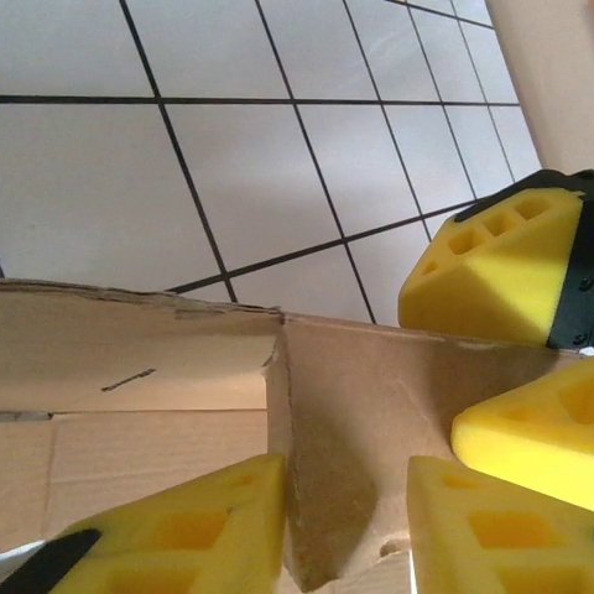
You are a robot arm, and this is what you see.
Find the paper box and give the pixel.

(354, 396)

